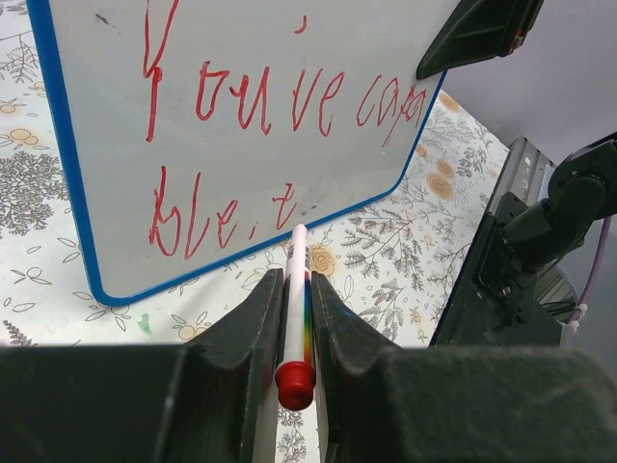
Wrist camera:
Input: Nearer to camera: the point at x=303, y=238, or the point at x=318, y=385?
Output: point at x=318, y=385
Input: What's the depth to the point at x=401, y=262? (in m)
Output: 0.351
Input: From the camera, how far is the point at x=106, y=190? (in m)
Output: 0.171
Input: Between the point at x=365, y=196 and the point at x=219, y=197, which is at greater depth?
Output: point at x=365, y=196
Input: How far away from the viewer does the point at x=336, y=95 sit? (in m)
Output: 0.241
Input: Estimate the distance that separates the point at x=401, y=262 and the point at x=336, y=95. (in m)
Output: 0.173
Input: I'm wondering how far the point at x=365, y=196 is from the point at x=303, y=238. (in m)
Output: 0.186
